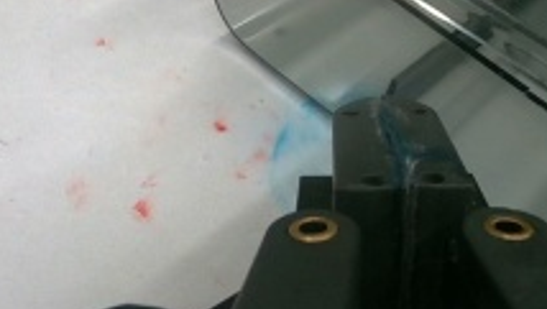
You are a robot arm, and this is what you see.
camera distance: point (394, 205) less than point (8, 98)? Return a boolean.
True
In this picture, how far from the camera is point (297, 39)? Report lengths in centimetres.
14.0 centimeters
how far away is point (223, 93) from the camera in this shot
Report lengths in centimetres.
15.1 centimeters
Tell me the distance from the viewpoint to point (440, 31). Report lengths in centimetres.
10.6 centimeters
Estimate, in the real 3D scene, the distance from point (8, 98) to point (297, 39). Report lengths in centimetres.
7.1 centimeters
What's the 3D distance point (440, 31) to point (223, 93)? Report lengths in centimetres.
6.4 centimeters
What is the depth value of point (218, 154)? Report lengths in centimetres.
13.9 centimeters
